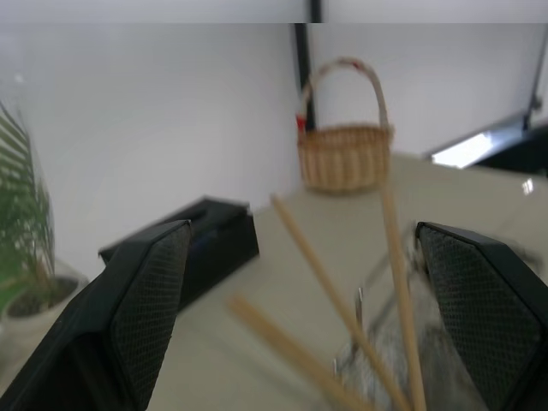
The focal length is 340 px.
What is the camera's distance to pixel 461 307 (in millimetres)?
81

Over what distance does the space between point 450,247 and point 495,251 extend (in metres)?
0.01

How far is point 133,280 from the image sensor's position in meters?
0.07

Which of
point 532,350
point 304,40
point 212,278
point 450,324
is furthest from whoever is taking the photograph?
point 304,40

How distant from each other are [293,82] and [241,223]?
398mm

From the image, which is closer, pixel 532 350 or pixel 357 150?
pixel 532 350

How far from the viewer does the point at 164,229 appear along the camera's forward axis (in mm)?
90

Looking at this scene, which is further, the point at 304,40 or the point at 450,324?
the point at 304,40

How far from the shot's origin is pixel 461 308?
0.264ft

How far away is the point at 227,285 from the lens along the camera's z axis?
50.6 cm

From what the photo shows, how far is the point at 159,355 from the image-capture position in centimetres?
7.5

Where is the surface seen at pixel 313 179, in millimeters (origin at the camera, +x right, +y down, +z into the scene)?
(81, -57, 694)

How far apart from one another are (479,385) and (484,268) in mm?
26

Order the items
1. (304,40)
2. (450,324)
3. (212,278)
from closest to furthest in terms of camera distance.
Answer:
(450,324) < (212,278) < (304,40)

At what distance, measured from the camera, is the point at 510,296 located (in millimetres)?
64

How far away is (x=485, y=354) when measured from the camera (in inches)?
2.78

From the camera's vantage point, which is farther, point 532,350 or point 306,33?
point 306,33

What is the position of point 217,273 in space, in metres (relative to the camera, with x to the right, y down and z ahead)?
(-0.083, 0.097, 0.496)

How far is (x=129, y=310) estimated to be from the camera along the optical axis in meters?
0.06

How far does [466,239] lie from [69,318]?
3.33 inches

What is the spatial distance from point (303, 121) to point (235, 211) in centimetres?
29.7

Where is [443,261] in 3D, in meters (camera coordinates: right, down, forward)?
(0.045, 0.014, 0.089)
